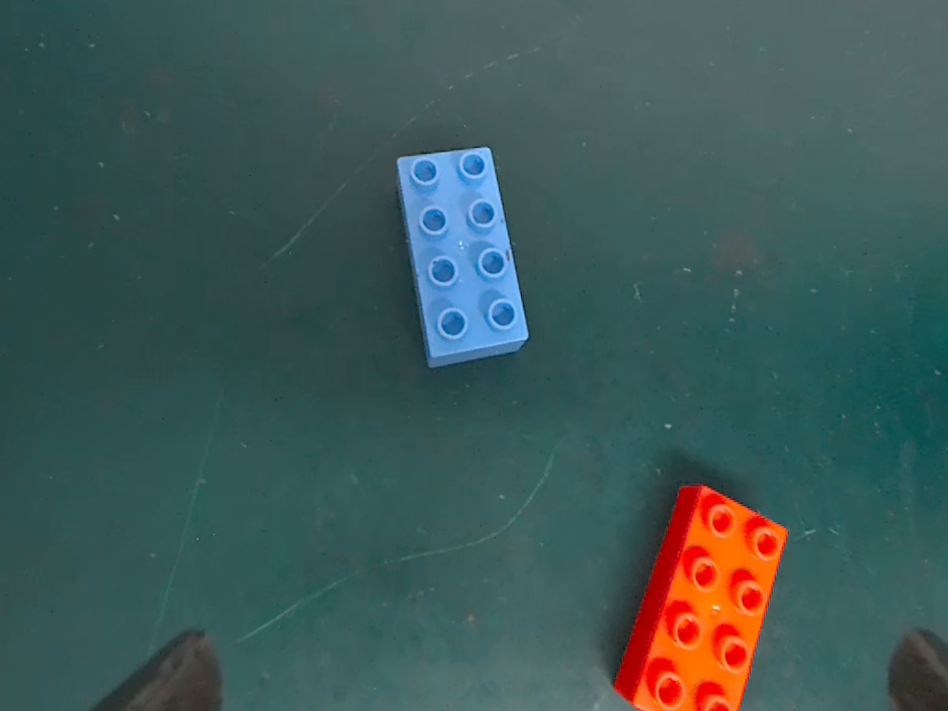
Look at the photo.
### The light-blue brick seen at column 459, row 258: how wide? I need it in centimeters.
3.2 cm

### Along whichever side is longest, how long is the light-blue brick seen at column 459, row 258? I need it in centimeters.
6.7 cm

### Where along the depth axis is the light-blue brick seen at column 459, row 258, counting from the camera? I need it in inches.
8.6 in

